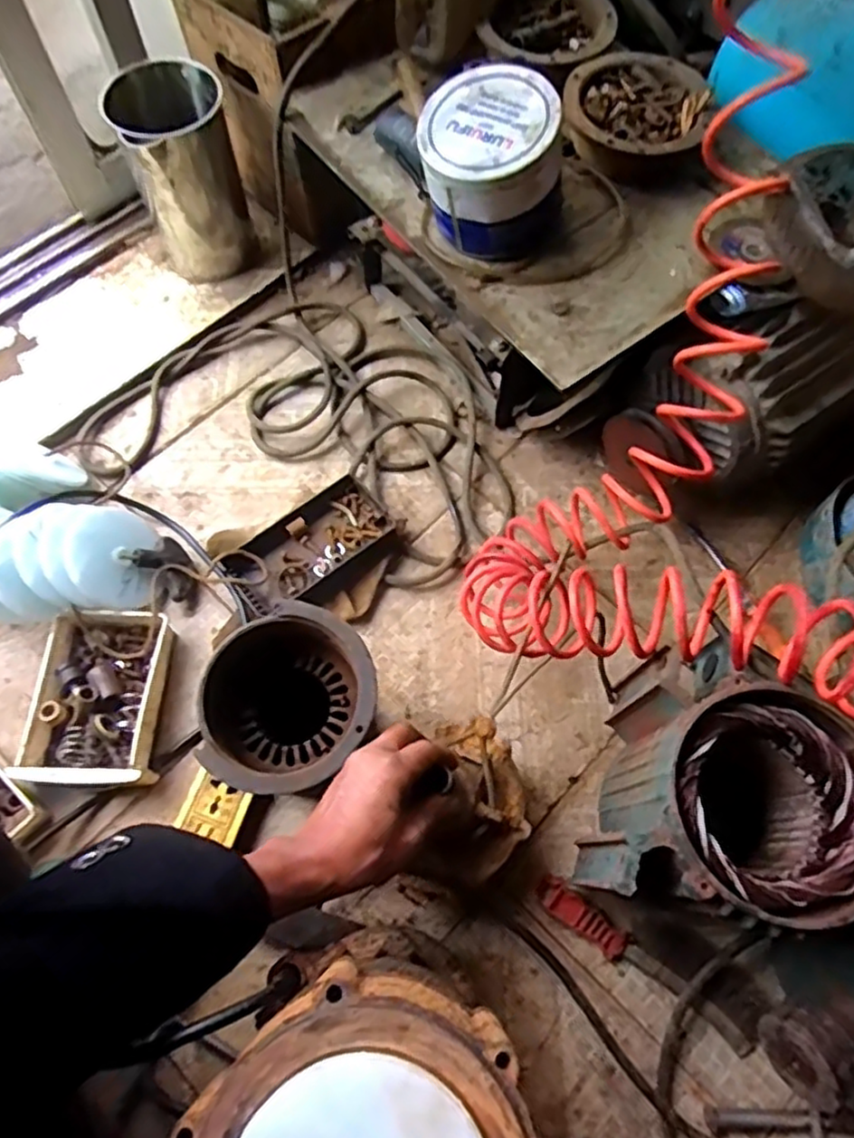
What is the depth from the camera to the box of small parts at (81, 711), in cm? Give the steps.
Edges: (91, 612), (91, 788)
True span parallel to the image plane ≈ 17.7 cm
Span in the image = 788 − 612 = 176 px
Focal length ≈ 690 px
Depth = focal length × true span / span in the image = 690 × 17.7 / 176 = 69.4 cm
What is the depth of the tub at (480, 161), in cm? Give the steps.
Edges: (488, 64), (488, 260)
True span parallel to the image plane ≈ 18.2 cm
Span in the image = 260 − 64 = 196 px
Depth = focal length × true span / span in the image = 690 × 18.2 / 196 = 64.1 cm
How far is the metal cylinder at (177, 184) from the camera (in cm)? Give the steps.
Edges: (142, 61), (240, 273)
True span parallel to the image plane ≈ 28.7 cm
Span in the image = √((240 − 142)² + (273 − 61)²) = 234 px
Depth = focal length × true span / span in the image = 690 × 28.7 / 234 = 84.6 cm
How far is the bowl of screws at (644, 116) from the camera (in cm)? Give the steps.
Edges: (564, 117), (707, 117)
True span parallel to the image plane ≈ 14.8 cm
Span in the image = 707 − 564 = 143 px
Depth = focal length × true span / span in the image = 690 × 14.8 / 143 = 71.4 cm
